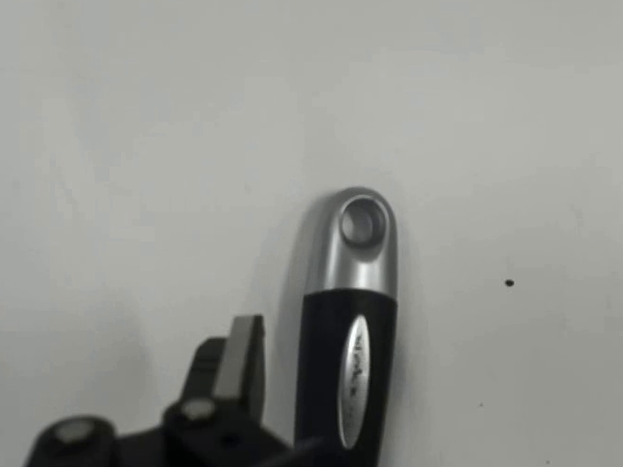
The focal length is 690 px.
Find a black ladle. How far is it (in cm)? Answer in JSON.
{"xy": [327, 328], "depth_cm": 20.2}
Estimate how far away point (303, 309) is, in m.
0.212
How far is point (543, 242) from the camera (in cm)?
24.2
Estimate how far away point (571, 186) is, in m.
0.243
